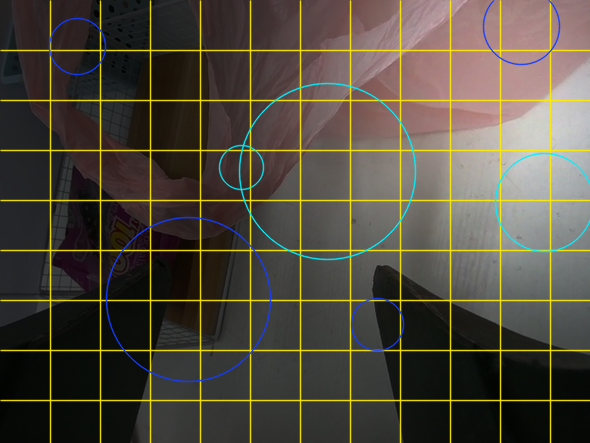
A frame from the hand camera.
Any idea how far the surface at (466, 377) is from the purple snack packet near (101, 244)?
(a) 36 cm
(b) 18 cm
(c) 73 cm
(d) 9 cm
a
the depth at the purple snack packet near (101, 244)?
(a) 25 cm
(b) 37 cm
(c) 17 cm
b
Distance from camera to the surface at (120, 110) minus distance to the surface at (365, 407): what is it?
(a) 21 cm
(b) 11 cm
a
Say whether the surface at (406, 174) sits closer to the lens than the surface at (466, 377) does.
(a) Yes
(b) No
b
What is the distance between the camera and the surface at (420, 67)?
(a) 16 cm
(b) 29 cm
b
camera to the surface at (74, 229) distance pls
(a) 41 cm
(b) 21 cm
a
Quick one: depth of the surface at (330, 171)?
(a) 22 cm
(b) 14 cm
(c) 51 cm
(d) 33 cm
d
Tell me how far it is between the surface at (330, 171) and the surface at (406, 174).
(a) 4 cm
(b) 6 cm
b
